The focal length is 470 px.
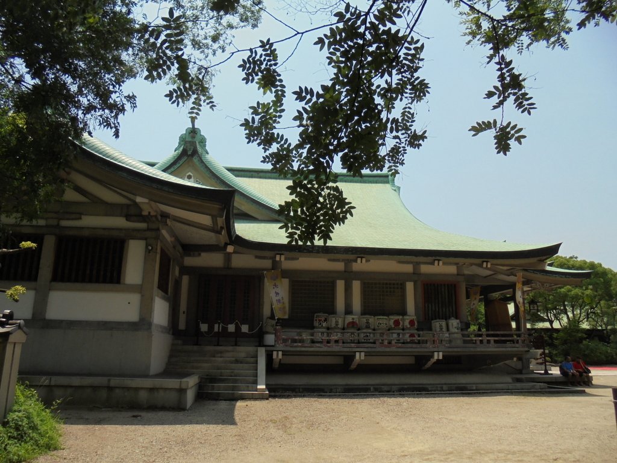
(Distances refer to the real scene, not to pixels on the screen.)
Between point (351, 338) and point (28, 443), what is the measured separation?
30.3 feet

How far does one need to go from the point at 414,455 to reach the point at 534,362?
2369cm

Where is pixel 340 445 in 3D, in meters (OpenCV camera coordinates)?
(0.47, 3.20, 7.07)

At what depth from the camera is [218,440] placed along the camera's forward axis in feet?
23.2

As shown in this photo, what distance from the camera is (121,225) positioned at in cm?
1085

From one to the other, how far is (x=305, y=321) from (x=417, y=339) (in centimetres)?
361

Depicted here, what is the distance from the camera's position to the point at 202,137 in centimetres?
1739

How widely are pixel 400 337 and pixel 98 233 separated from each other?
343 inches

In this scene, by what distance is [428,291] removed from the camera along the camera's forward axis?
16.3 metres

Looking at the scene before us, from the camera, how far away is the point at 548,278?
55.9 ft

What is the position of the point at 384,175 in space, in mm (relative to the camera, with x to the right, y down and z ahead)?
(3584, -2670, 22438)

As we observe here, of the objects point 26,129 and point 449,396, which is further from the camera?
point 449,396

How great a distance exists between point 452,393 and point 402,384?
1.36m

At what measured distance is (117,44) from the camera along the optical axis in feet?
21.4

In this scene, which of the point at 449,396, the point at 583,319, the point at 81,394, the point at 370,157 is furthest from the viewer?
the point at 583,319

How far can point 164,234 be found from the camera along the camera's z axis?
37.9ft

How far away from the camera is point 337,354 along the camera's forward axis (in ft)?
47.8

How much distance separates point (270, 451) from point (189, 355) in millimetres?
6554

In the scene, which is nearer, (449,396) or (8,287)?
(8,287)

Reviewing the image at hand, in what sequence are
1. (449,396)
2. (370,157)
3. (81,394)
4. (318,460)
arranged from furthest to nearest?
(449,396)
(81,394)
(318,460)
(370,157)

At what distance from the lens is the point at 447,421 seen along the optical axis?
902 centimetres

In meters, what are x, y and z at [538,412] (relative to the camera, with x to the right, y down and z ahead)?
(4.96, 3.88, 10.19)

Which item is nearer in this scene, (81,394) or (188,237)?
(81,394)
